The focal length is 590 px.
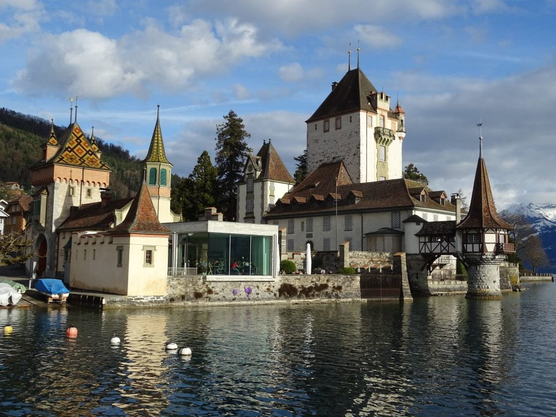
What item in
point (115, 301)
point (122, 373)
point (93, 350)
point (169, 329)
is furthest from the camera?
point (115, 301)

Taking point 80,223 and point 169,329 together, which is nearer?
point 169,329

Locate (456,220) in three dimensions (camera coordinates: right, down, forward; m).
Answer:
(18.02, 1.18, 59.75)

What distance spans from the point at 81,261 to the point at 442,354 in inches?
1173

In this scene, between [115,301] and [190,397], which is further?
[115,301]

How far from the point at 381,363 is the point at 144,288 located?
68.5 feet

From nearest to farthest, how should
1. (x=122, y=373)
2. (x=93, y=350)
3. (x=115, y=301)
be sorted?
(x=122, y=373), (x=93, y=350), (x=115, y=301)

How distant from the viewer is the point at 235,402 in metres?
16.9

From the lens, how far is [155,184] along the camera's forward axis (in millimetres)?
53062

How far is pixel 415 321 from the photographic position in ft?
123

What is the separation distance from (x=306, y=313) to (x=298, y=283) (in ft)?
25.2

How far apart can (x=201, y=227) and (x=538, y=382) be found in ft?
90.8

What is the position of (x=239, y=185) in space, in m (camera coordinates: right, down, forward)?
(-4.91, -2.96, 76.12)

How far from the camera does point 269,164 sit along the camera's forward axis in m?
74.1

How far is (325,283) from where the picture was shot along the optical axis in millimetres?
49656

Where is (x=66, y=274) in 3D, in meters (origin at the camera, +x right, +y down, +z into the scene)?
(-17.62, 5.49, 49.41)

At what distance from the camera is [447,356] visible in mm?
24500

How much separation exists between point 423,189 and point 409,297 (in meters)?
12.8

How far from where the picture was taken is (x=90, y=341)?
25.3 meters

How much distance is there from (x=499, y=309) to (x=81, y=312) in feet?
105

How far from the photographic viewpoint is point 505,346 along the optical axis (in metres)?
27.8

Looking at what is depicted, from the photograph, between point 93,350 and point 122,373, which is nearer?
point 122,373

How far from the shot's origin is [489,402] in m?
17.4
